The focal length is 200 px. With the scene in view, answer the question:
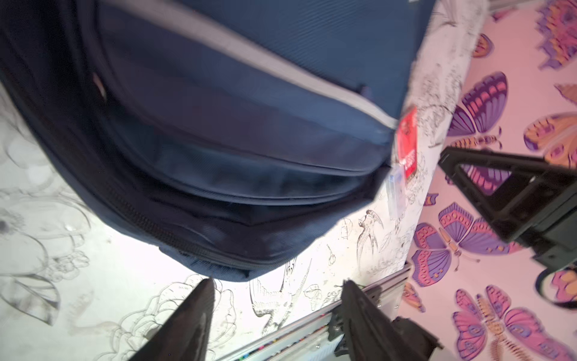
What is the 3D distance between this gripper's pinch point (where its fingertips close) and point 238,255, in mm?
40

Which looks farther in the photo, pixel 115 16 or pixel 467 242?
pixel 467 242

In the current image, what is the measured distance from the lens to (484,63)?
562 mm

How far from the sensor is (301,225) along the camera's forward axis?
0.508 feet

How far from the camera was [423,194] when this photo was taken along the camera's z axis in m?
0.574

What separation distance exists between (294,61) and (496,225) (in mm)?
209

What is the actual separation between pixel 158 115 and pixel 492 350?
0.854m

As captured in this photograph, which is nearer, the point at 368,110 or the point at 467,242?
the point at 368,110

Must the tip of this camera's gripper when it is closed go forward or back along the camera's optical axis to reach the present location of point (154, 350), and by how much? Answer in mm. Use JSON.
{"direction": "back", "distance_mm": 36}

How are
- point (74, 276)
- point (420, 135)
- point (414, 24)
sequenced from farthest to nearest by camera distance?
point (420, 135) → point (414, 24) → point (74, 276)

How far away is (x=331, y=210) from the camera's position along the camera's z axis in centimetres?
17.3

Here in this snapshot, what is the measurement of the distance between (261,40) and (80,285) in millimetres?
218

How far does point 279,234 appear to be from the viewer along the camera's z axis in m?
0.145

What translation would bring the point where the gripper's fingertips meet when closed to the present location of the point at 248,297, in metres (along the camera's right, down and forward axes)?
(-0.036, 0.100, 0.174)

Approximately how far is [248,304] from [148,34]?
0.935 feet

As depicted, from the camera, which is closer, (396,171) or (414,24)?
(414,24)

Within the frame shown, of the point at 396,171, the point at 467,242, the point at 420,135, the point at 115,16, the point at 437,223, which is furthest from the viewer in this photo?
the point at 437,223

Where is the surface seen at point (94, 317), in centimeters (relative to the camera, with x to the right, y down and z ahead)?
(-15.3, 11.2, 17.0)

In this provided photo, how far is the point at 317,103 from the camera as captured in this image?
14.7cm

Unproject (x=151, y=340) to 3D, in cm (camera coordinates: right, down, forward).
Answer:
(-3.8, 4.7, 6.1)

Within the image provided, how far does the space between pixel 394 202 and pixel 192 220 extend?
461 millimetres

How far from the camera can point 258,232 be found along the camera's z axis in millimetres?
141

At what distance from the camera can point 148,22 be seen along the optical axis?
0.093 m

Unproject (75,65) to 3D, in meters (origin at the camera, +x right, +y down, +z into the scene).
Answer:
(-0.094, -0.048, 0.094)

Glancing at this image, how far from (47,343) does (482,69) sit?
943 mm

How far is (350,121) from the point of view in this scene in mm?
168

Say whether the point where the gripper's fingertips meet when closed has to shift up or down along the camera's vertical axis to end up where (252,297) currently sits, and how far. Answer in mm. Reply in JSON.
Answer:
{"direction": "down", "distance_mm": 102}
